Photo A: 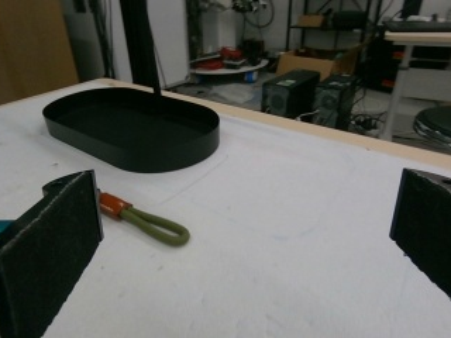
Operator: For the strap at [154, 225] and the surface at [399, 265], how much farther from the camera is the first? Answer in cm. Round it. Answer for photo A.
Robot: 4
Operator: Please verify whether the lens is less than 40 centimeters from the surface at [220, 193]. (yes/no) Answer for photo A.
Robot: yes
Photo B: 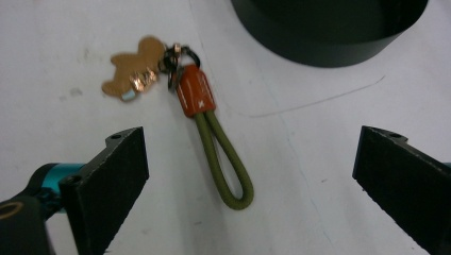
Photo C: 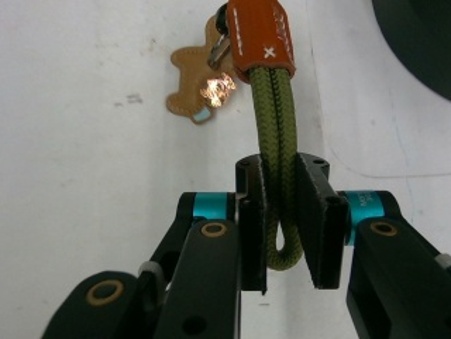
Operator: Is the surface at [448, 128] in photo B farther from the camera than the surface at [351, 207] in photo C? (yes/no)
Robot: yes
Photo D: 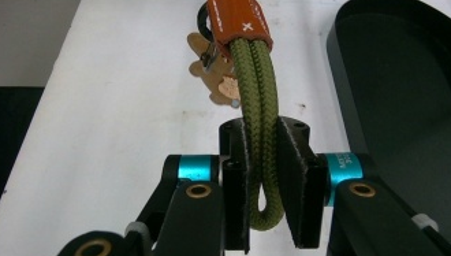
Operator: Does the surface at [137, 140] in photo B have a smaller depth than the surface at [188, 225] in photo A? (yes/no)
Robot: yes
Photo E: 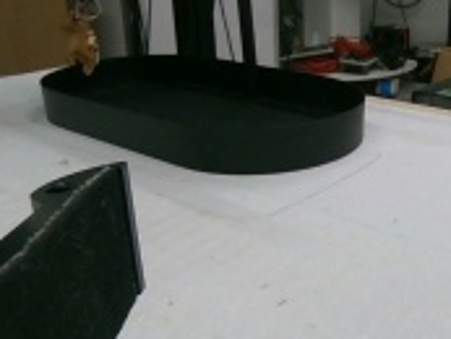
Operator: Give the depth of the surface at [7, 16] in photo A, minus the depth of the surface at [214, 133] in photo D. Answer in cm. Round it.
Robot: 132
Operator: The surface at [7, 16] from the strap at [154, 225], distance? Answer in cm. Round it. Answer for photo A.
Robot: 196
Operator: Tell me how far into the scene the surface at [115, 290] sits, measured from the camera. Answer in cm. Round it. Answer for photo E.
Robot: 9
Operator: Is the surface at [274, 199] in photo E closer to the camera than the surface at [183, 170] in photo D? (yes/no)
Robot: no
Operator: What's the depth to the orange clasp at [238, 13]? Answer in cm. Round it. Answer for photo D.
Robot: 10
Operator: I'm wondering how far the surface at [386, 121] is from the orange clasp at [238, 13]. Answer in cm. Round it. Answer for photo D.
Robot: 25
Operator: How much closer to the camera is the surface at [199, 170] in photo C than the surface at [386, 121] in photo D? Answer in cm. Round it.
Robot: 13
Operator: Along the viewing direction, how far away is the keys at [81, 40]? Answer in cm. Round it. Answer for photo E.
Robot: 52
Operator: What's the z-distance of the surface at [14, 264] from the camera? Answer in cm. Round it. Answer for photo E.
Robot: 7
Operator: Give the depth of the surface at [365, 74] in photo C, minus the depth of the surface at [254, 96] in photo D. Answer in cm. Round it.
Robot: 6
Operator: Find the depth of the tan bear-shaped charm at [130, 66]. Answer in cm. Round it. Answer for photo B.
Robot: 17
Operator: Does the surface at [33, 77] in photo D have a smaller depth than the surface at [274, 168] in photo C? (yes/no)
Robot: no
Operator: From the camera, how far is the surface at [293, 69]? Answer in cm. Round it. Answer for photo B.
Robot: 18
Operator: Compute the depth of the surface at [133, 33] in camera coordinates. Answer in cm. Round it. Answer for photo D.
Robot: 34
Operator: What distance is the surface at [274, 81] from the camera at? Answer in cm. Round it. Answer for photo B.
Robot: 18
